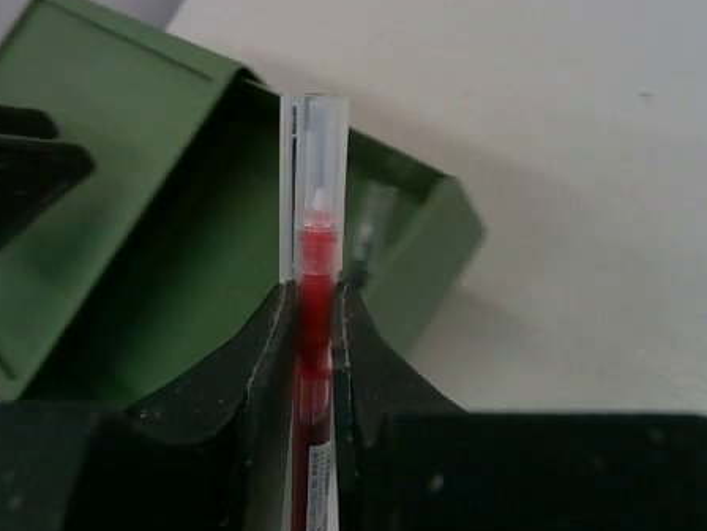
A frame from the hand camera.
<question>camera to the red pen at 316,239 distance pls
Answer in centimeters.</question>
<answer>I'd say 14.6 cm.</answer>
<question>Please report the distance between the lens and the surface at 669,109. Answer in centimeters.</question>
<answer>Roughly 40.1 cm from the viewpoint.</answer>
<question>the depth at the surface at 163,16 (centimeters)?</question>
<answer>I'd say 71.1 cm.</answer>
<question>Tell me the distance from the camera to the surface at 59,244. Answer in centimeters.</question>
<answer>About 29.2 cm from the camera.</answer>
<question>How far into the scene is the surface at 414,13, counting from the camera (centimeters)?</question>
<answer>I'd estimate 52.2 cm.</answer>
